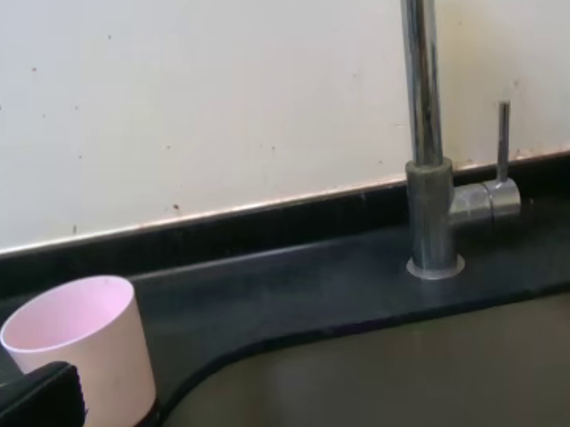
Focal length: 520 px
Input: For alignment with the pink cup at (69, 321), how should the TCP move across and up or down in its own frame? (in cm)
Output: To center the pink cup at (69, 321) on the tool axis, the gripper moves 17.7 cm left and 14.3 cm down.
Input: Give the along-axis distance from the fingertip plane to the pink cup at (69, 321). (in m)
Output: About 0.195 m along the axis.
